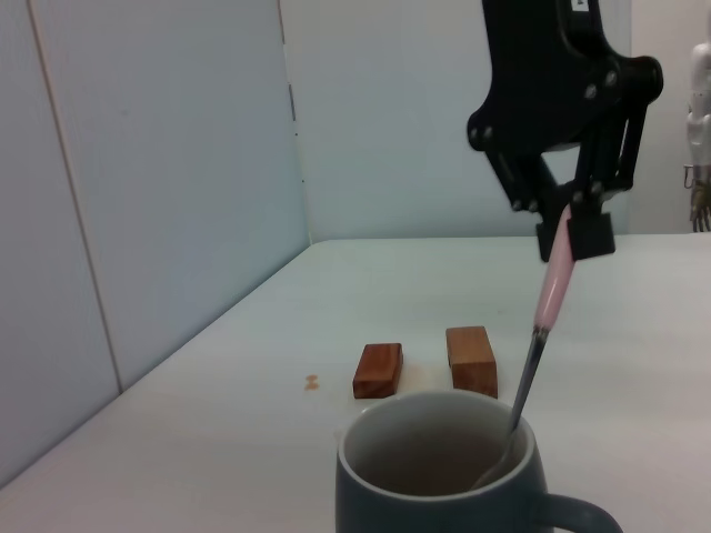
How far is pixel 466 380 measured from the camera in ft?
1.540

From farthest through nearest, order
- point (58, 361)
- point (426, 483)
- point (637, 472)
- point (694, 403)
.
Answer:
1. point (58, 361)
2. point (694, 403)
3. point (637, 472)
4. point (426, 483)

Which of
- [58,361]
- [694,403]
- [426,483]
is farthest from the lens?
[58,361]

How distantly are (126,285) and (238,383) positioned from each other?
12.4 cm

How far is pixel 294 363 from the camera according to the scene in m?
0.567

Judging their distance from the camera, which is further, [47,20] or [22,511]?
[47,20]

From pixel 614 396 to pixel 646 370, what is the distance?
0.149 ft

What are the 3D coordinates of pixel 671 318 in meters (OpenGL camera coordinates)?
(0.265, -0.040, -0.559)

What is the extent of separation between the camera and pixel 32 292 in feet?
1.553

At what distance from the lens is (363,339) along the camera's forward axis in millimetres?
595

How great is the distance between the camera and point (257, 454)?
44.6cm

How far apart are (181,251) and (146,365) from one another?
0.113 meters

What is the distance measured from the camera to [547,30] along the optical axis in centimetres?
26.0

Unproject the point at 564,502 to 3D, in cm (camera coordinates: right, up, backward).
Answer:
(8.1, -8.7, -25.4)

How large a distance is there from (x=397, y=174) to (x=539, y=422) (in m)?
0.481

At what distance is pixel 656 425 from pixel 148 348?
0.399 m

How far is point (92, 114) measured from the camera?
528 mm

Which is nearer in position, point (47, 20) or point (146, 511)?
point (146, 511)

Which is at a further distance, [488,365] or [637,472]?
[488,365]

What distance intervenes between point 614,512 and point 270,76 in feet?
2.040

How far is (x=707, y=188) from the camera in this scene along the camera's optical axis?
7.259ft

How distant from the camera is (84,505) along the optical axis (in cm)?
41.7

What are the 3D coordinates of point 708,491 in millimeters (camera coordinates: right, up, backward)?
(190, -117, -359)
